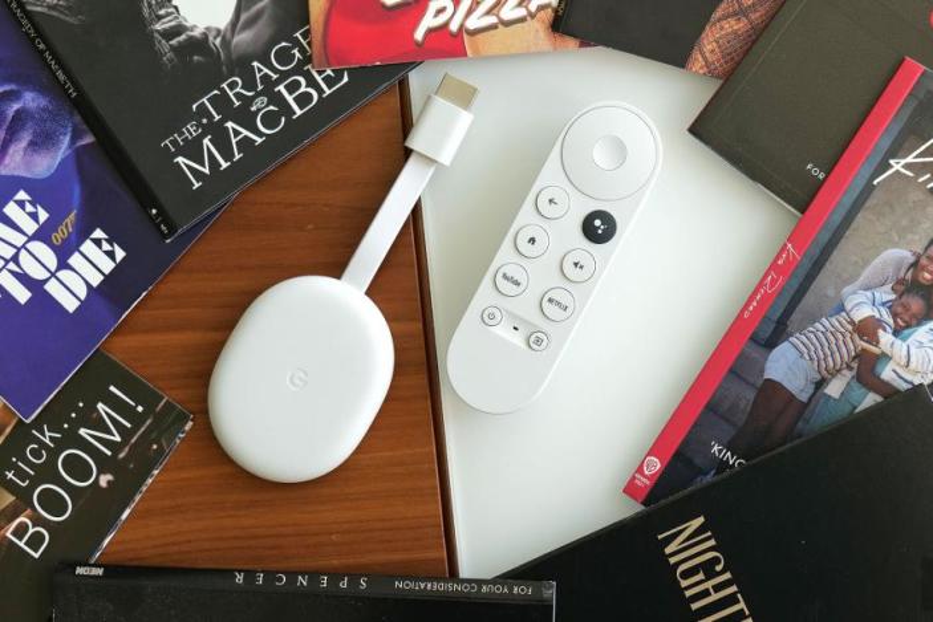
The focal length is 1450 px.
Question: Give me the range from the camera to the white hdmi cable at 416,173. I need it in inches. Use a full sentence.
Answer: From the viewpoint of this photo, the white hdmi cable at 416,173 is 20.5 in away.

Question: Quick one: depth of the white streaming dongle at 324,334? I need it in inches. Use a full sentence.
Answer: The camera is separated from the white streaming dongle at 324,334 by 20.0 in.

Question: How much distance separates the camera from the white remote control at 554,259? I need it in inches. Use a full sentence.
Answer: The scene depth at the white remote control at 554,259 is 20.4 in.

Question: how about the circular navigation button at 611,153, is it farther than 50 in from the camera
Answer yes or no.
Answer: no

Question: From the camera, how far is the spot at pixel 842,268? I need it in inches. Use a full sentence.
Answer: The estimated depth of the spot at pixel 842,268 from the camera is 20.5 in.

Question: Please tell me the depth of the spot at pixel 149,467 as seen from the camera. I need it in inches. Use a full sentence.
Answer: The picture puts the spot at pixel 149,467 at a depth of 20.0 in.

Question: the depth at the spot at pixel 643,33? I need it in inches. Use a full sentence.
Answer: From the viewpoint of this photo, the spot at pixel 643,33 is 20.9 in away.

